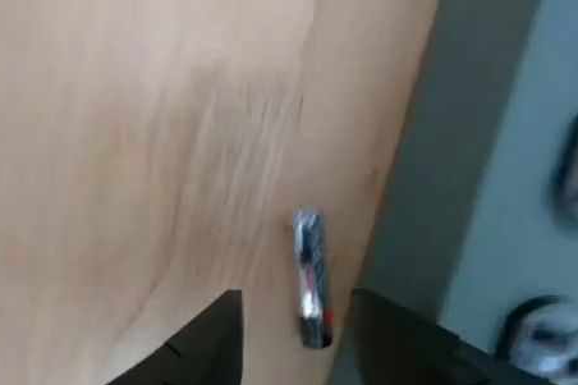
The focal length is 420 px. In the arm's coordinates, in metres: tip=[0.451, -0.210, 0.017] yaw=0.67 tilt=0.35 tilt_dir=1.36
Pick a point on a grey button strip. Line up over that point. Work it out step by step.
Grey button strip: pixel (482, 192)
Where the gripper would land: (273, 286)
Error right in the image ~ 0.034 m
Error up in the image ~ 0.029 m
Image right, in the arm's axes = (cos(yaw), sin(yaw)) = (cos(0.67), sin(0.67)) = (0.784, 0.621)
Image up, in the arm's axes = (-sin(yaw), cos(yaw)) = (-0.621, 0.784)
Move = error right * image right + error up * image up = 0.034 * (0.784, 0.621) + 0.029 * (-0.621, 0.784) = (0.009, 0.044) m
Goal = tip + move = (0.451, -0.210) + (0.009, 0.044) = (0.460, -0.166) m
Distance to move = sqrt(0.009**2 + 0.044**2) = 0.045 m
Lined up before moving (within 0.02 m)? 0.045 >= 0.02, so no
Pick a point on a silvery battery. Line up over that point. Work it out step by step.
Silvery battery: pixel (312, 280)
Where the gripper would land: (273, 286)
Error right in the image ~ 0.011 m
Error up in the image ~ 0.001 m
Image right, in the arm's axes = (cos(yaw), sin(yaw)) = (cos(0.67), sin(0.67)) = (0.784, 0.621)
Image up, in the arm's axes = (-sin(yaw), cos(yaw)) = (-0.621, 0.784)
Move = error right * image right + error up * image up = 0.011 * (0.784, 0.621) + 0.001 * (-0.621, 0.784) = (0.008, 0.008) m
Goal = tip + move = (0.451, -0.210) + (0.008, 0.008) = (0.459, -0.202) m
Distance to move = sqrt(0.008**2 + 0.008**2) = 0.011 m
Lined up before moving (within 0.02 m)? 0.011 < 0.02, so yes
